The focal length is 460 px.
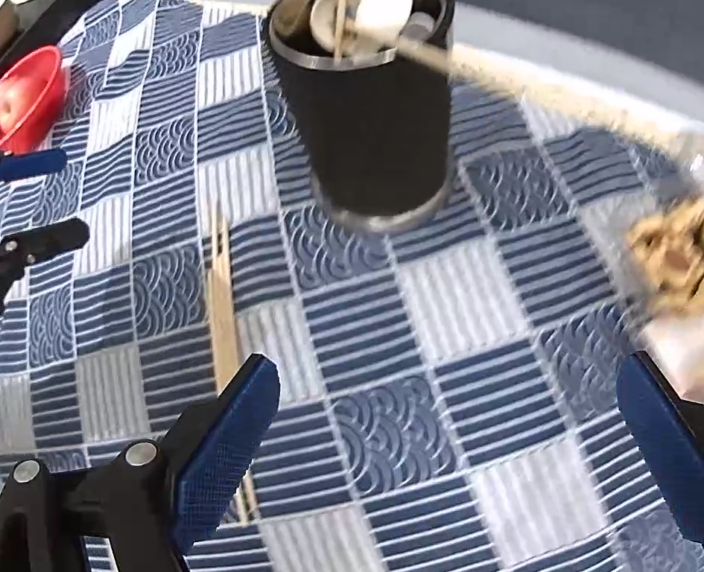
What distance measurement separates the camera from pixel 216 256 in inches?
14.03

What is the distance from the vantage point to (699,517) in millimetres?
58

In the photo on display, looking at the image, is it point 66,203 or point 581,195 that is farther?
point 66,203

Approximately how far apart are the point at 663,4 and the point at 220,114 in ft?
1.406

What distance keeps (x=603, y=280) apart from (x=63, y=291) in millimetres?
466

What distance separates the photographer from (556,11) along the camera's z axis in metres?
0.350

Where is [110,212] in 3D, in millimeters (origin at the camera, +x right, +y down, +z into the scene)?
(-238, -63, 399)

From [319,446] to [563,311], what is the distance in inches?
7.46

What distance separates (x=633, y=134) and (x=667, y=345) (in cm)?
20.0

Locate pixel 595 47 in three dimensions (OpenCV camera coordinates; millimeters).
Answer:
(233, -235, 360)

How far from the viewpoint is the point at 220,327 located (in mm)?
336

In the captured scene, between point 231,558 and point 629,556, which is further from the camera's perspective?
point 231,558

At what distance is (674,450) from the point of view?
72 millimetres

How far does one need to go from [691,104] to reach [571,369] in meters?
0.298

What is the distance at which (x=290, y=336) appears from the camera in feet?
1.065

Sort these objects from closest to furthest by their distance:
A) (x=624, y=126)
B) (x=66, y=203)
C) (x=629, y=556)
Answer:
(x=629, y=556)
(x=624, y=126)
(x=66, y=203)

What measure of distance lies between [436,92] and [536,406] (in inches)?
8.06

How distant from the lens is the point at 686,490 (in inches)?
2.54

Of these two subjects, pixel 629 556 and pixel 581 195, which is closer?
pixel 629 556

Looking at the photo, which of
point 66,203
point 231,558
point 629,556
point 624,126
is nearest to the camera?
point 629,556

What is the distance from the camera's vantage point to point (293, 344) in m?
0.322

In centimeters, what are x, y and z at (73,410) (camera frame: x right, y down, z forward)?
(-24.7, 11.2, 33.7)

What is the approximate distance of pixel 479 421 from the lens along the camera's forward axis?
0.918ft
